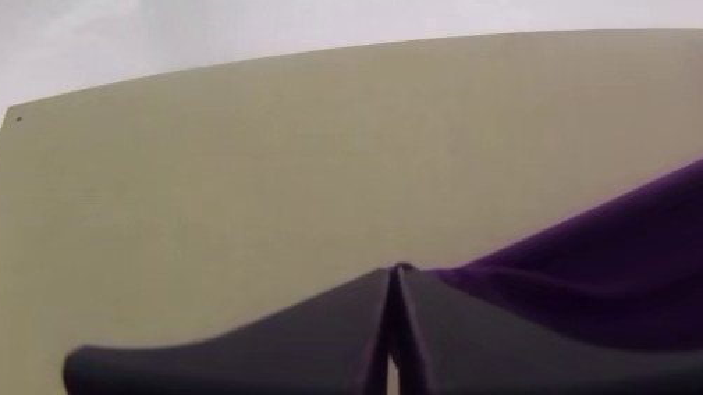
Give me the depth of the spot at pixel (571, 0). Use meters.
0.662 meters
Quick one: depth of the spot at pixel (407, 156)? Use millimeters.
397 millimeters
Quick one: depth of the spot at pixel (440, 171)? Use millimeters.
388 millimeters
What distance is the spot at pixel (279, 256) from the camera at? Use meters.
0.335 meters
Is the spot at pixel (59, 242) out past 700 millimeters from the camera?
no
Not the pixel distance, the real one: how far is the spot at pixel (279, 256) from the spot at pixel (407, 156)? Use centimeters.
13.8 centimeters
